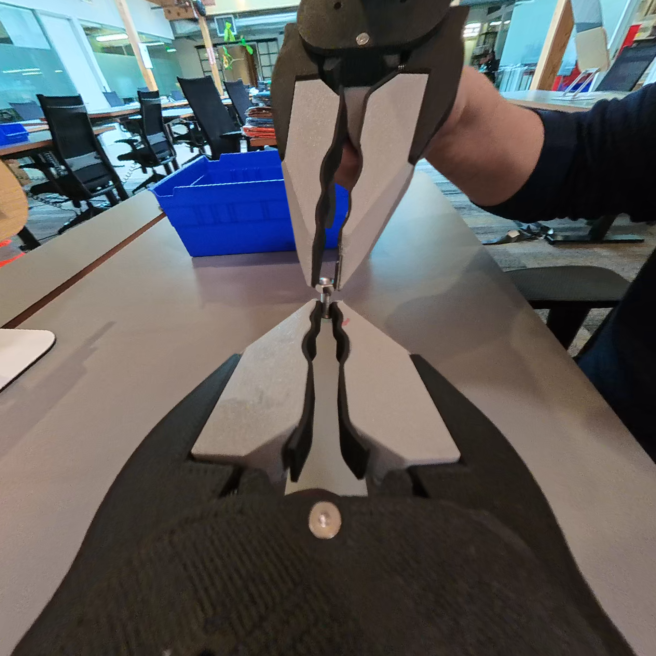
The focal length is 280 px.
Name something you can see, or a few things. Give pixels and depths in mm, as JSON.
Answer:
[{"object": "grey table", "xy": [141, 355], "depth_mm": 273}, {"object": "blue bin", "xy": [227, 209], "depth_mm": 368}, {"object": "small silver bolt", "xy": [325, 301], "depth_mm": 138}]

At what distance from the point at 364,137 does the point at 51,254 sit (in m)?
0.606

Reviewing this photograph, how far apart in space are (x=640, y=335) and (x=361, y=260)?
1.012 feet

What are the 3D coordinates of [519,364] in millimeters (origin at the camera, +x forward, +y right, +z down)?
(235, 163, 31)

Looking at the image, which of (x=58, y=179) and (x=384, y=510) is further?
(x=58, y=179)

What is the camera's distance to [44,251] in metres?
0.484

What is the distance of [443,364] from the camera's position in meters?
0.241

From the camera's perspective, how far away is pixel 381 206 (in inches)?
4.99

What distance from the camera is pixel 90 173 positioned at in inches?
93.07

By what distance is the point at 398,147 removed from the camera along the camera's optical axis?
0.408ft

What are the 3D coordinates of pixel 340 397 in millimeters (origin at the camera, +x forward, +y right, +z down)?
(80, 4, 20)

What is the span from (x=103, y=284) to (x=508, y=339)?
0.504 m

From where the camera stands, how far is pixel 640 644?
119 mm

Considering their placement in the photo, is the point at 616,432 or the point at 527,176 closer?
the point at 616,432

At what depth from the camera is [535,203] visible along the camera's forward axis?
298 mm

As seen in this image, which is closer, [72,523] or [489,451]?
[489,451]

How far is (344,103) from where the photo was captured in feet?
0.441

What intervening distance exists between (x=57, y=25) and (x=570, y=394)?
8.919 m
